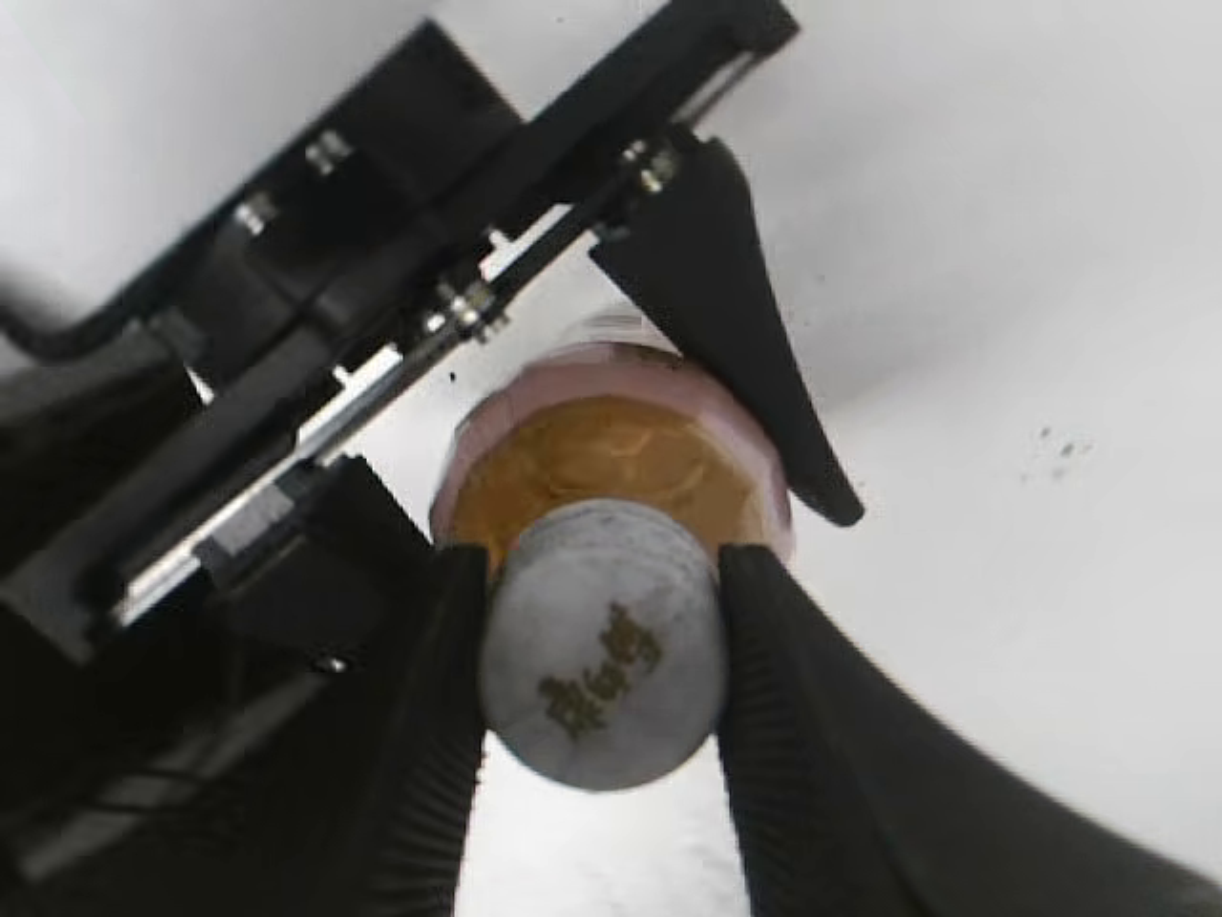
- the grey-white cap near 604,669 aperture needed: 2.7 centimetres
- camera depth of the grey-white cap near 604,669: 10.2 centimetres
